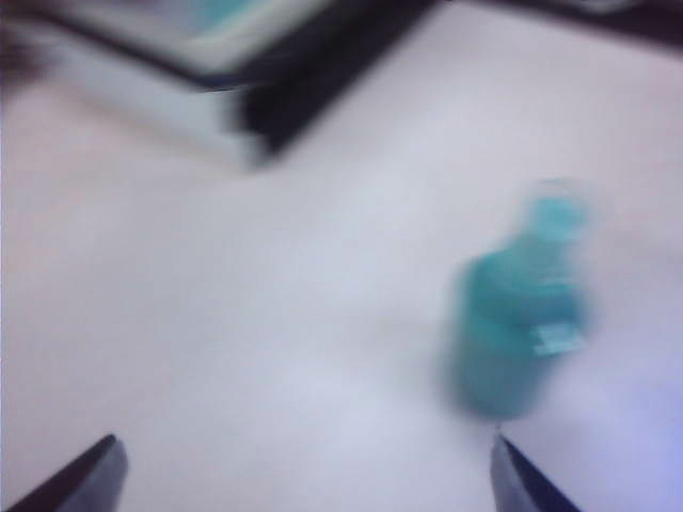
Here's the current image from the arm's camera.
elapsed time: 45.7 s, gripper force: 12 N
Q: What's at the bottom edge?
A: Dark gripper finger tips
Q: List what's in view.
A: Teal bottle-shaped object, white-and-black boxy object, gripper fingers, pale surface
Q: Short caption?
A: Blurry teal bottle-shaped object on a pale surface
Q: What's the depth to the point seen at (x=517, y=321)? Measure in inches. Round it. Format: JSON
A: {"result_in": 6}
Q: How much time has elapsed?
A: The elapsed time is 45.7 s.
